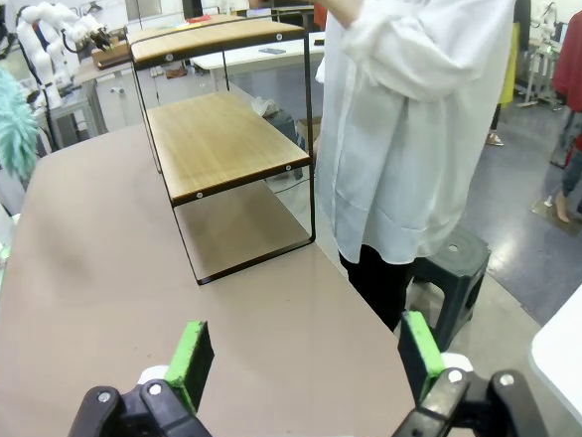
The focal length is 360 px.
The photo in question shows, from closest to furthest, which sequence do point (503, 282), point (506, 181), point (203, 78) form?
point (503, 282) → point (506, 181) → point (203, 78)

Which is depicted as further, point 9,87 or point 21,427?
point 9,87

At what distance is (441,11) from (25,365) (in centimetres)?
78.6

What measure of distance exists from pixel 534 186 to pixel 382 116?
7.573 feet

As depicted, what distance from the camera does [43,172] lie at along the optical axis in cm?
90.8

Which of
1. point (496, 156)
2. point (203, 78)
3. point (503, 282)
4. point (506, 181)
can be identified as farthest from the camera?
point (203, 78)

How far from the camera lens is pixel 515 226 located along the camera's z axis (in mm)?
1847

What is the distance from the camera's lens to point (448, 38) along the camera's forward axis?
15.34 inches

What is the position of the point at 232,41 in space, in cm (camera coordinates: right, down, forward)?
(-6.4, -19.6, 36.0)

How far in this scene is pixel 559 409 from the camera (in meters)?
0.959

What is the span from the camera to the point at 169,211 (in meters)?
0.698

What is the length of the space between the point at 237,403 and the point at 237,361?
0.198 ft

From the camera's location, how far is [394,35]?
38.7 cm

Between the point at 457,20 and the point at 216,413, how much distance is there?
1.871 ft

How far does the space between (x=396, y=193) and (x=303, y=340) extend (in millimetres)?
293

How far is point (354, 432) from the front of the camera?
0.346m

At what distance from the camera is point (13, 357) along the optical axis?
1.371 feet

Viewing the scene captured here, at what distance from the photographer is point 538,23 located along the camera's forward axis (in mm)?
3070

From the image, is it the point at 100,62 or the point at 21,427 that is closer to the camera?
the point at 21,427

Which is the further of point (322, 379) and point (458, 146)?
point (458, 146)

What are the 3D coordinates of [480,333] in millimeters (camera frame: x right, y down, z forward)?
(804, 485, 1324)

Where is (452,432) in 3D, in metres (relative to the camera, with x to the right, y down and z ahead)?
(0.184, 0.244, 0.329)

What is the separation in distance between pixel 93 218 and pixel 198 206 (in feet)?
0.786
